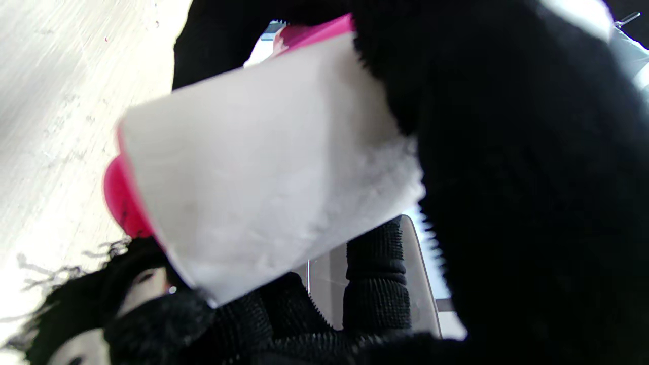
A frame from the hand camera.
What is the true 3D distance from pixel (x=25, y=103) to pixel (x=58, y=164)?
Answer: 4.0 centimetres
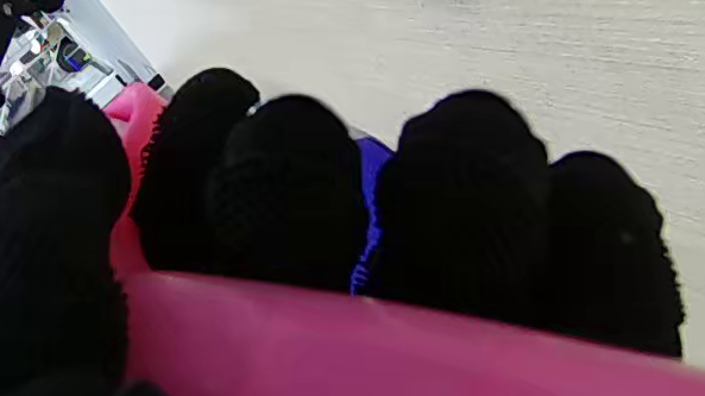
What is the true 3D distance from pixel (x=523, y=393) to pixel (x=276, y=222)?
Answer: 3.6 centimetres
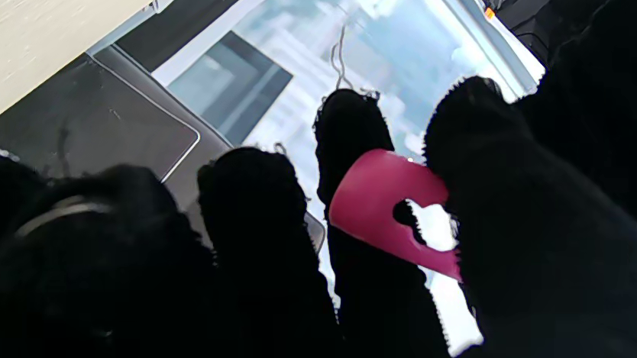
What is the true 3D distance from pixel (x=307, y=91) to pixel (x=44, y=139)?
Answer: 35.8 centimetres
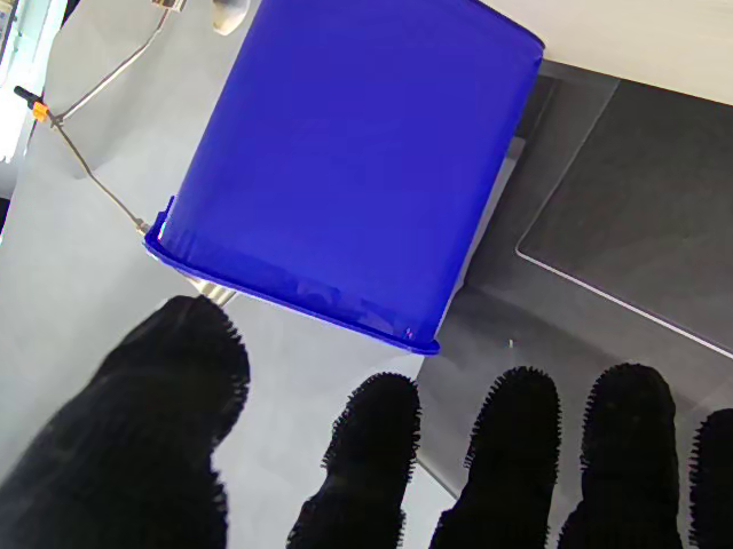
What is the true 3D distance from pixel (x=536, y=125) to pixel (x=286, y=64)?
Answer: 25.8 centimetres
